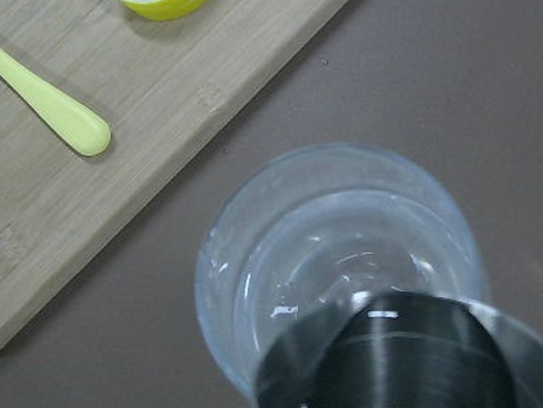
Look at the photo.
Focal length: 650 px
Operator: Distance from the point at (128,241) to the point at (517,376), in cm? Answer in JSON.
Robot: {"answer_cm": 25.2}
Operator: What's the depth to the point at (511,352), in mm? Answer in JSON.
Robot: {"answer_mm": 169}
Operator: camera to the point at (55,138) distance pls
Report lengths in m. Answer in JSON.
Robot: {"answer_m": 0.383}
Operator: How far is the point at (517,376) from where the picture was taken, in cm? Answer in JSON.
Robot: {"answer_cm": 16.8}
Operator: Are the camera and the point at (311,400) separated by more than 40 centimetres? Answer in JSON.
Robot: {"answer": false}
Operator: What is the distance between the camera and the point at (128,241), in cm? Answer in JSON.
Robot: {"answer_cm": 37.3}
